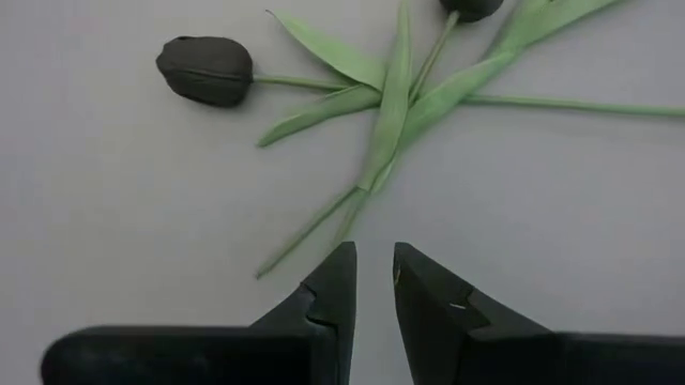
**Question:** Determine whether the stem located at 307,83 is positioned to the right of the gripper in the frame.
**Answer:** No.

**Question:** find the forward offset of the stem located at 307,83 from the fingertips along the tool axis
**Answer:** ~11.3 cm.

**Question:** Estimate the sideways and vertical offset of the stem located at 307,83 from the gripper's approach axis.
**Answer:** 3.2 cm left, 4.5 cm up.

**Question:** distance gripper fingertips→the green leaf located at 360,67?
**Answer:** ~12.6 cm.

